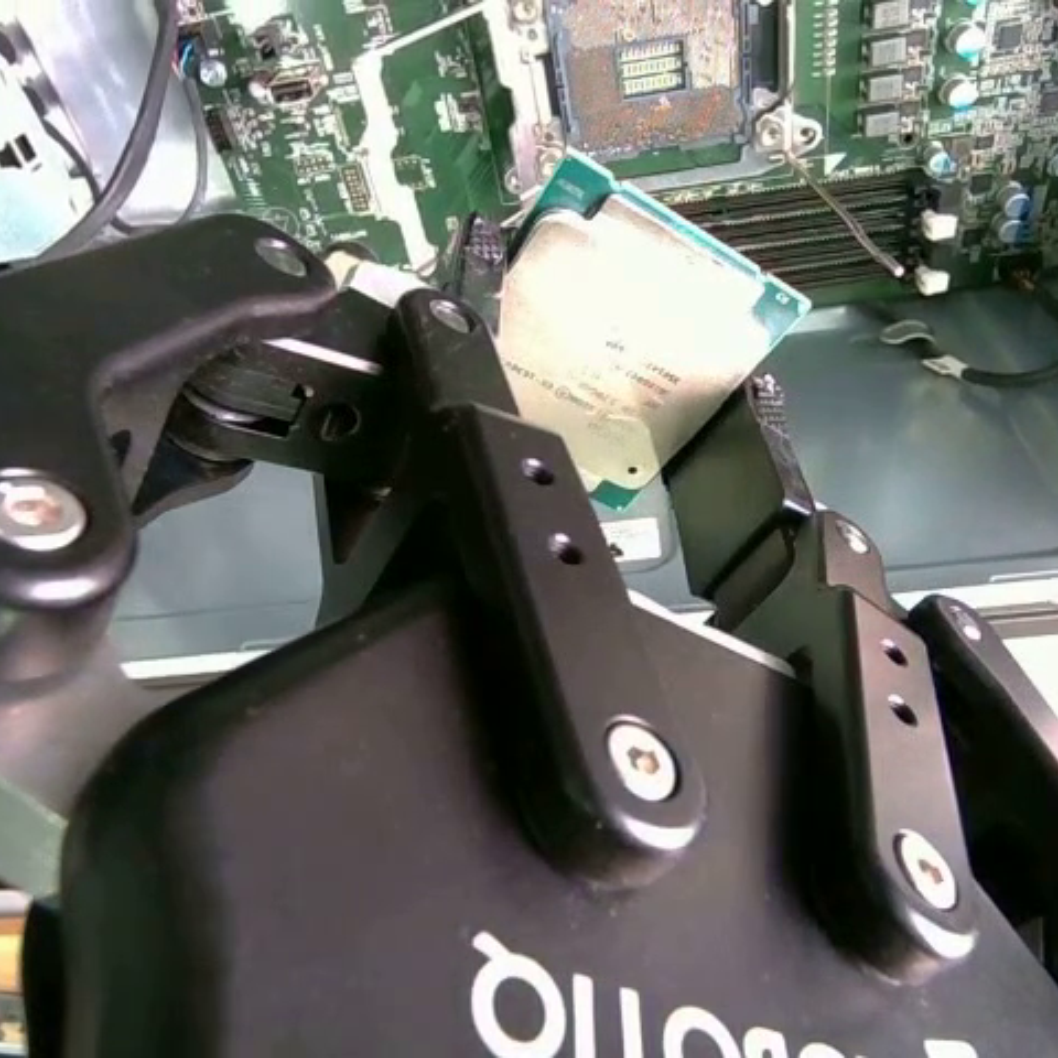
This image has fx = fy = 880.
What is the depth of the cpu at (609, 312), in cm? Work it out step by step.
Real size ~ 4.5 cm
Opposite edges: (523, 232), (715, 411)
Size in the image = sqrt((715 - 523)**2 + (411 - 232)**2) = 262 px
Depth = focal length * real size / size in the image = 880 * 4.5 / 262 = 15.1 cm
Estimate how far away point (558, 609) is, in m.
0.078
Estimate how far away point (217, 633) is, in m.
0.239
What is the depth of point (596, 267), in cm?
14.5
